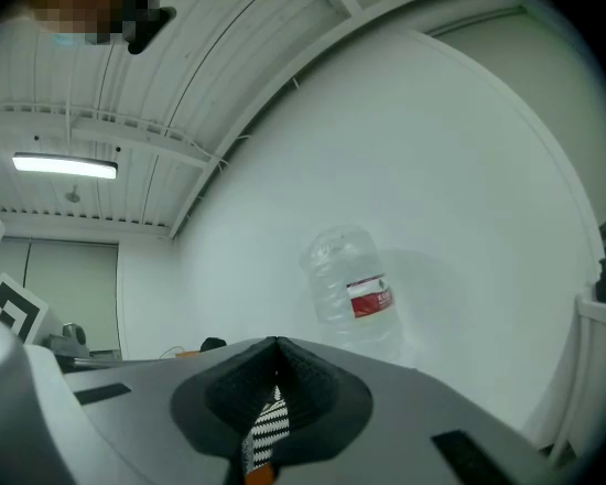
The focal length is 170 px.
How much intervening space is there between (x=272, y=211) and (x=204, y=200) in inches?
54.28

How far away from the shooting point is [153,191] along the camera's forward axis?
172.5 centimetres

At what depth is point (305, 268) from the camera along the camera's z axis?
0.581m

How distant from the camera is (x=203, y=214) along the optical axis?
6.204 ft

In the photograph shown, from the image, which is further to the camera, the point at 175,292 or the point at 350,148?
the point at 175,292

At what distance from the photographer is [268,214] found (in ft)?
3.734

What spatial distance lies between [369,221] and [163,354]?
312.7 cm

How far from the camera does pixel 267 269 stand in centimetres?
108.3

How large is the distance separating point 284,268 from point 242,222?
1.974 ft

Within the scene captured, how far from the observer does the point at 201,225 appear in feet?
6.256

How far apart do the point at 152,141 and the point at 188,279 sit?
184.4 centimetres

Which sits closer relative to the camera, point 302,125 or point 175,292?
point 302,125

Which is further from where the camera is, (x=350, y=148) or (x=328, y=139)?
(x=328, y=139)

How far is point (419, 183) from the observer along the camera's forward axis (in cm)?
61.2

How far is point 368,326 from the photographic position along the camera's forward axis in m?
0.420

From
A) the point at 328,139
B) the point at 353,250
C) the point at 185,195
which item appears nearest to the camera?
the point at 353,250

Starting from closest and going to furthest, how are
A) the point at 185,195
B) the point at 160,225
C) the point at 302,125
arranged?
1. the point at 302,125
2. the point at 185,195
3. the point at 160,225

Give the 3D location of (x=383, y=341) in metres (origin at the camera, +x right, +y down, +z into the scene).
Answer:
(0.236, 0.271, 0.408)

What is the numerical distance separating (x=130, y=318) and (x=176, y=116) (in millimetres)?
2761

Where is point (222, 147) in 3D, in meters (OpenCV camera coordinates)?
(-0.779, -0.975, 1.434)

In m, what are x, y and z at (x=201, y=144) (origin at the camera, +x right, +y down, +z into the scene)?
(-1.070, -1.094, 1.482)

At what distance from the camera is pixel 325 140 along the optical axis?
0.909 meters

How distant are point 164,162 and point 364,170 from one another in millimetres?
2079
